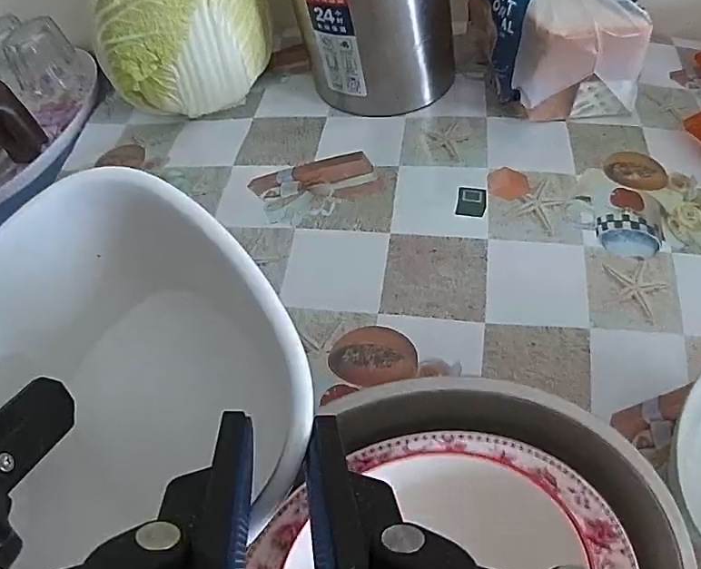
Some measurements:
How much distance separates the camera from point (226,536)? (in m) It's 0.079 meters away.
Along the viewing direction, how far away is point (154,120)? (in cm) Depth: 48.6 centimeters.
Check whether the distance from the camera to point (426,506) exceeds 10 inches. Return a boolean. false
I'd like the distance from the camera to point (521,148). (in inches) That's 15.7 inches.
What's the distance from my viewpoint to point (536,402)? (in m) Somewhere near 0.237 meters.
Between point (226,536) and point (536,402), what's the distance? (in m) Approximately 0.189 meters.
